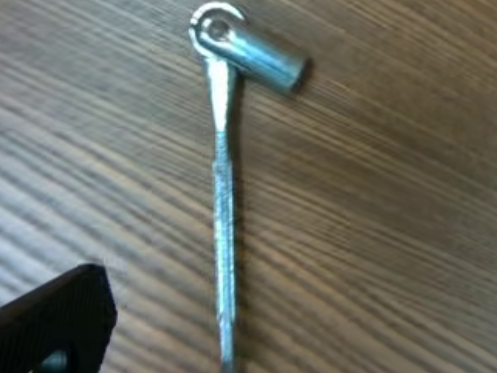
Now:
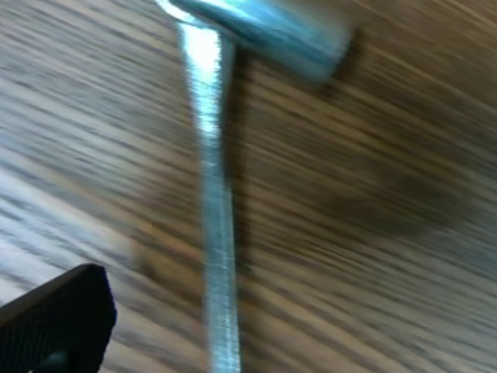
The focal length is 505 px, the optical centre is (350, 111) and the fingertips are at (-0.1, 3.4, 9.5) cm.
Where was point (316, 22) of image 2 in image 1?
[285, 56]
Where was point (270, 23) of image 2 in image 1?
[258, 57]
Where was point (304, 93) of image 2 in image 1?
[279, 104]
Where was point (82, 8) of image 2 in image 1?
[144, 51]
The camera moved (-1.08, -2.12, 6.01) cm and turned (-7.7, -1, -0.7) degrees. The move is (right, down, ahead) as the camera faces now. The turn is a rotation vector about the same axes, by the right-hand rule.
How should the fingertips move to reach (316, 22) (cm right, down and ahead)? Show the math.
Match in image 1: (285, 56)
Lens distortion: small
Corrected for the turn = (285, 56) rotated by (7.7, 1, 0.7) degrees = (294, -15)
Parallax in y = -15 - 22 = -37 px
Pixels from centre = -15 - 111 = -126 px
Depth = (focal length * move down - pixels from centre * move ahead) / parallax = (505 * (-2.12) - (-126) * 6.01) / (-37) = (-1070.6 - (-757.26)) / (-37) = -313.34 / (-37) = 8.5 cm
Right of the camera = (x - centre x) * depth / focal length = (316 - 350) * 8.5 / 505 = -0.6 cm
Down from the camera = (y - centre y) * depth / focal length = (22 - 111) * 8.5 / 505 = -1.5 cm
From the fingertips = (right, down, depth) - fingertips = (-0.6, -1.5, 8.5) - (-0.1, 3.4, 9.5) = (-0.5, -4.9, -1.0) cm
Would the fingertips close on that exact spot? no
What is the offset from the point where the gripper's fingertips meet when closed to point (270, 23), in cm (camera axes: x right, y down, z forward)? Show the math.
Match in image 1: (258, 57)
Lens distortion: small
Corrected for the turn = (258, 57) rotated by (7.7, 1, 0.7) degrees = (266, -14)
Parallax in y = -14 - 23 = -37 px
Pixels from centre = -14 - 111 = -125 px
Depth = (focal length * move down - pixels from centre * move ahead) / parallax = (505 * (-2.12) - (-125) * 6.01) / (-37) = (-1070.6 - (-751.25)) / (-37) = -319.35 / (-37) = 8.6 cm
Right of the camera = (x - centre x) * depth / focal length = (270 - 350) * 8.6 / 505 = -1.4 cm
Down from the camera = (y - centre y) * depth / focal length = (23 - 111) * 8.6 / 505 = -1.5 cm
From the fingertips = (right, down, depth) - fingertips = (-1.4, -1.5, 8.6) - (-0.1, 3.4, 9.5) = (-1.3, -4.9, -0.9) cm
Would the fingertips close on that exact spot? no
